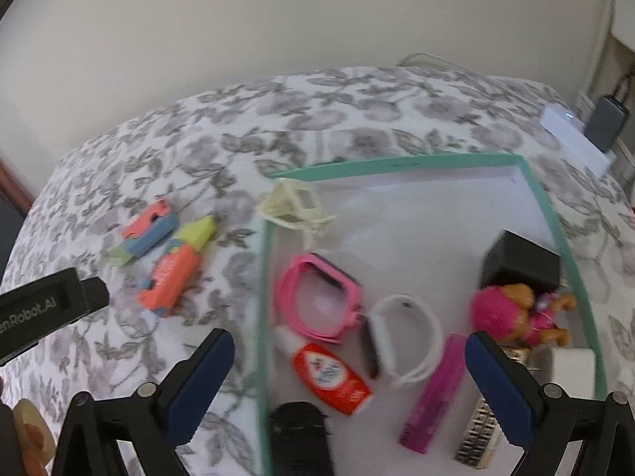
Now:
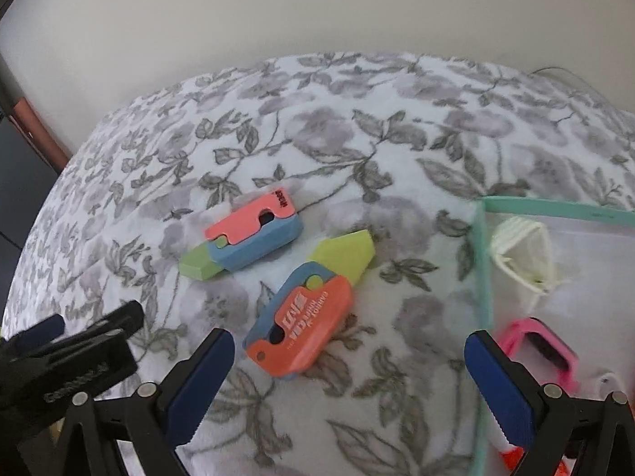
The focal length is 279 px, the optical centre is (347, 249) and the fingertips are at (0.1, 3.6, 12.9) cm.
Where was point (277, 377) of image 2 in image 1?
[158, 317]
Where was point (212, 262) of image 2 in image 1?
[126, 251]
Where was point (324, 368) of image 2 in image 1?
[183, 308]
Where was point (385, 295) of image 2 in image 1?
[219, 255]
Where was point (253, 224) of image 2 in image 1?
[146, 223]
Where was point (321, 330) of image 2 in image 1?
[175, 279]
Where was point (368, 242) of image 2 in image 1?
[209, 221]
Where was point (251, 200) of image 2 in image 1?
[151, 209]
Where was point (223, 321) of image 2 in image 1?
[133, 290]
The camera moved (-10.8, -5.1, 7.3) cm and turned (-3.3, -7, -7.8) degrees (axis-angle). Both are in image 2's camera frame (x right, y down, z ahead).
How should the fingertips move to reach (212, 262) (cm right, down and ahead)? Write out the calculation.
Match in image 1: (126, 251)
Lens distortion: too large to triangulate
Depth by eye: about 18.5 cm
Right of the camera: about -9.7 cm
Down from the camera: about 0.9 cm
From the fingertips = (right, down, depth) - fingertips = (-9.7, 0.9, 18.5) - (0.1, 3.6, 12.9) = (-9.8, -2.7, 5.6) cm
If I closed now, would that point be between the fingertips? no
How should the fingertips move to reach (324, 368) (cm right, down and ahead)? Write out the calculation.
Match in image 1: (183, 308)
Lens distortion: too large to triangulate
Depth by eye: about 15.5 cm
Right of the camera: about -1.4 cm
Down from the camera: about 7.1 cm
From the fingertips = (right, down, depth) - fingertips = (-1.4, 7.1, 15.5) - (0.1, 3.6, 12.9) = (-1.5, 3.5, 2.6) cm
If I closed now, would that point be between the fingertips? no
